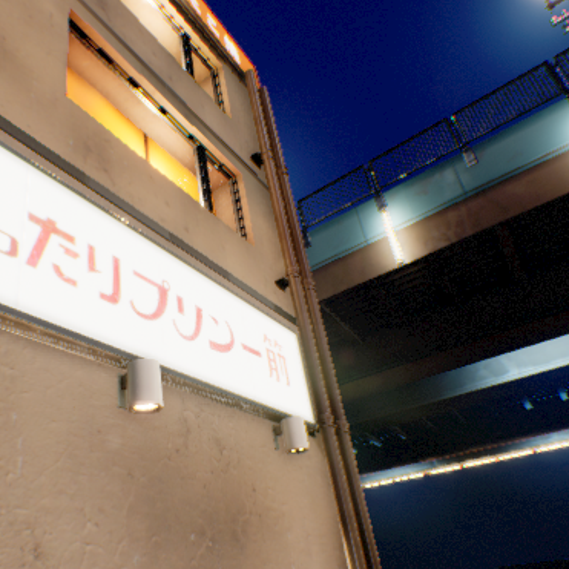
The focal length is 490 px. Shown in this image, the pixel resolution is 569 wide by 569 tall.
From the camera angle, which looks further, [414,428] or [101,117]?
[414,428]

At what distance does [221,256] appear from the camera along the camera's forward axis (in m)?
6.94

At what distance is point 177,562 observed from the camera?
3801 mm

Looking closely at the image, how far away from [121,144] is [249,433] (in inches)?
147

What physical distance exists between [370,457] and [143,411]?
31332 mm

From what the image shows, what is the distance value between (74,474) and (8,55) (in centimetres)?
401

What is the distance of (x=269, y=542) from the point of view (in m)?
5.08

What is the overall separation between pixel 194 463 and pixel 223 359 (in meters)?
1.24

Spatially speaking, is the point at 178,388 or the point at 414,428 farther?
the point at 414,428

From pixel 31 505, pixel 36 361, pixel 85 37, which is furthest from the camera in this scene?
pixel 85 37

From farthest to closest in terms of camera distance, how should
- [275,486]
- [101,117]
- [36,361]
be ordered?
1. [101,117]
2. [275,486]
3. [36,361]

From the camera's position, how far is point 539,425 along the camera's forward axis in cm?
2919

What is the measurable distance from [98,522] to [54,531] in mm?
395

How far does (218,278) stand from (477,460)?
1361 inches

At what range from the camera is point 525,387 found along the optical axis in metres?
21.5

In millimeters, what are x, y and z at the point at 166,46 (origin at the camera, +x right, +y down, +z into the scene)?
(-2390, -4590, 9937)

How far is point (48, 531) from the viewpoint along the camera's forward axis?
9.58 ft

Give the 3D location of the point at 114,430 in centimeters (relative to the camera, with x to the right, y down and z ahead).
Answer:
(-142, 122, 381)

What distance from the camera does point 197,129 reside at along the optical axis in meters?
8.05

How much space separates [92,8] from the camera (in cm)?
662

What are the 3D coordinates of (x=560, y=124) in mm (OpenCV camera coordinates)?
(6643, -3815, 13925)

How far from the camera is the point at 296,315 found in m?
7.89

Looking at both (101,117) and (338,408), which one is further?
(338,408)
